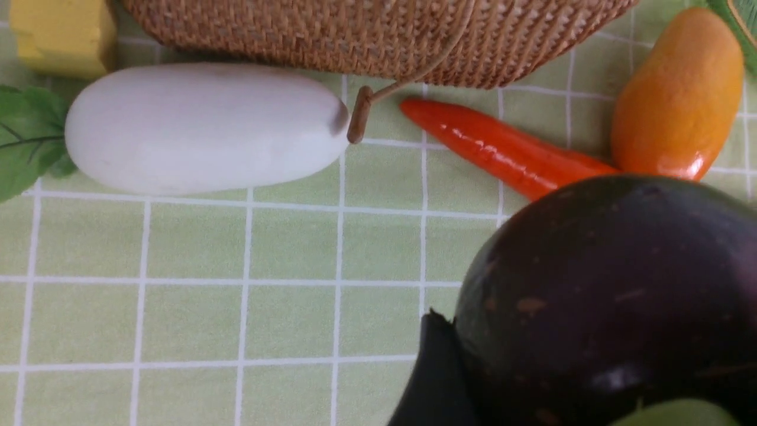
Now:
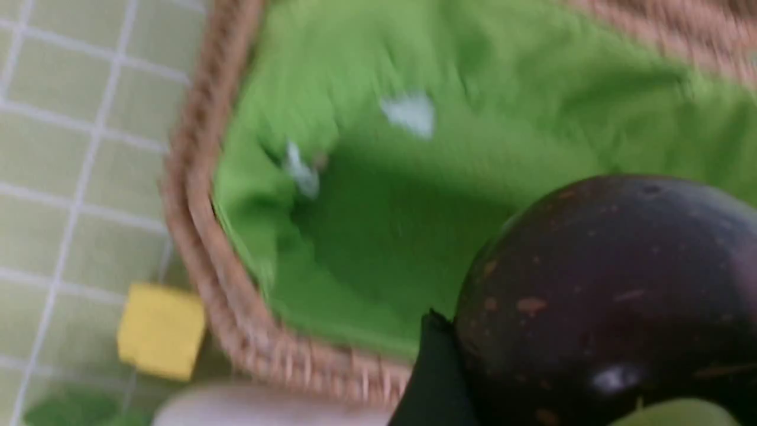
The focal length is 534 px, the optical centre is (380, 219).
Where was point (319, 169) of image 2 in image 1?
out of view
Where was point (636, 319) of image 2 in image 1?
on the gripper
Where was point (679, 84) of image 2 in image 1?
out of view
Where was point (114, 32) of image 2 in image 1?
out of view
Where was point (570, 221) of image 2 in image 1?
on the gripper
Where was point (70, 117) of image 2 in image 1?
out of view
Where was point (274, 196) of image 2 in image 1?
out of view
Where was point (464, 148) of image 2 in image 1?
out of view
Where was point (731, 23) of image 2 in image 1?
out of view
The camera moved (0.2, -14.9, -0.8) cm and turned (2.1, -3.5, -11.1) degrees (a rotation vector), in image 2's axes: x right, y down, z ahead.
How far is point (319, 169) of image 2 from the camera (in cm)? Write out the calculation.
Match in image 1: out of view, so can't triangulate
Estimated depth ≈ 28.1 cm
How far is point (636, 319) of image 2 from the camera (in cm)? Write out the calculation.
Match in image 1: it moves with the camera, so can't triangulate
Estimated depth ≈ 7.4 cm
